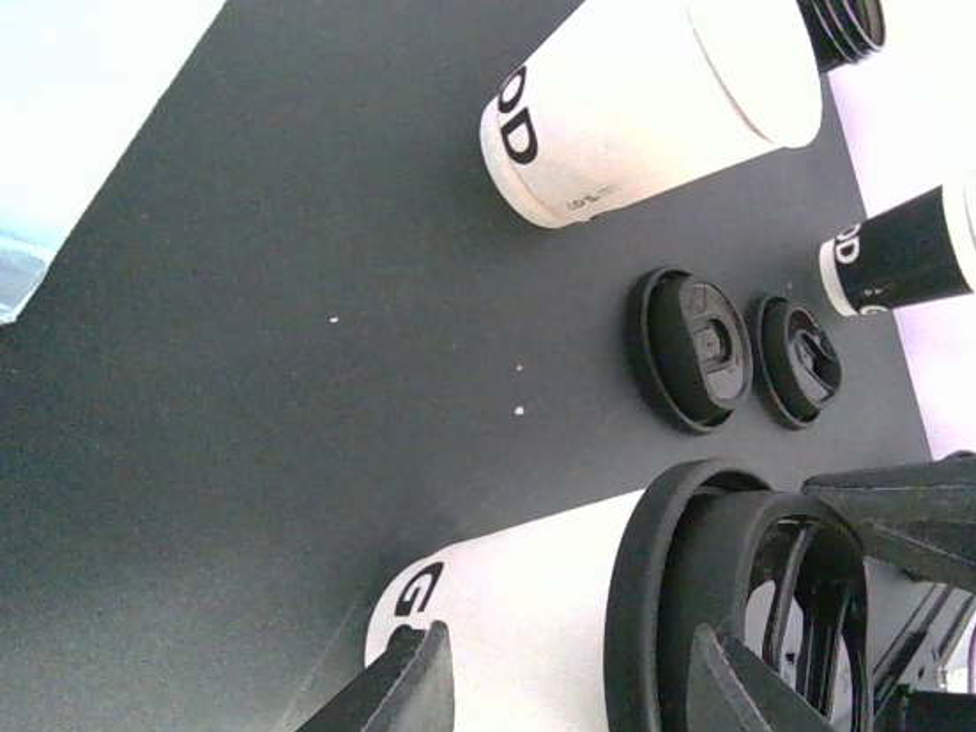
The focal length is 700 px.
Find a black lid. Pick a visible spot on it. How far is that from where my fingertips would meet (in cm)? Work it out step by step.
Where the fingertips would meet: at (572, 670), depth ≈ 9.6 cm
Black lid: at (796, 354), depth ≈ 41.8 cm
Ahead = object depth - fingertip depth = 41.8 - 9.6 = 32.2 cm
Right of the fingertips ≈ 13.7 cm
Down from the fingertips ≈ -7.9 cm
Total distance = sqrt(ahead^2 + right^2 + down^2) = sqrt(32.2^2 + 13.7^2 + (-7.9)^2) = 35.9 cm
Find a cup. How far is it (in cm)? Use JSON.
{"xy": [646, 96], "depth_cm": 22.6}
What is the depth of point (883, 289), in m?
0.502
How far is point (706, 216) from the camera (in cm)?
41.1
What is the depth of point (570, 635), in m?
0.136
